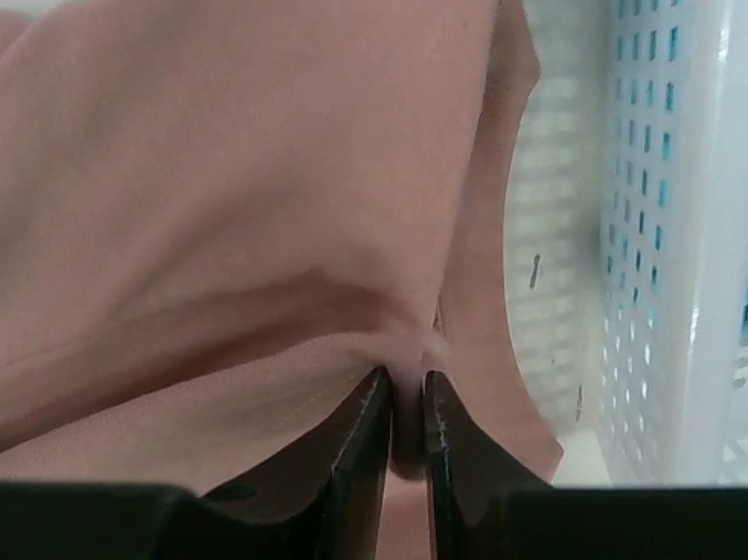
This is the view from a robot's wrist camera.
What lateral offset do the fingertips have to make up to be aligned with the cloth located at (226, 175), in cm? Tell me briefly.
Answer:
Something like 5.1 cm left.
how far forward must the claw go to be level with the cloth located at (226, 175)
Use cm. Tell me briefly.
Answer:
Still 5.3 cm.
